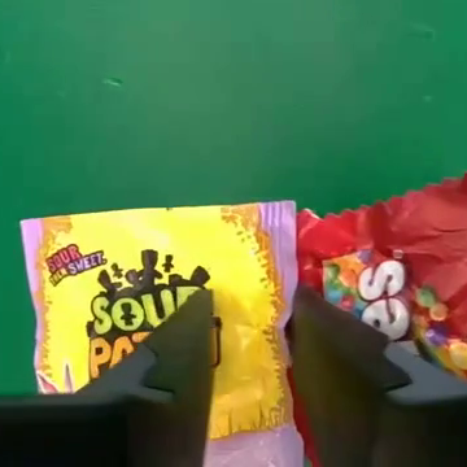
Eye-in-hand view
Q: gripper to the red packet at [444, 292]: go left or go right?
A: right
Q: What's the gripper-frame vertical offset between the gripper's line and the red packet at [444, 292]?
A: up by 0.5 inches
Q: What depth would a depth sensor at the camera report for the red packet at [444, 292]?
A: approximately 3.5 inches
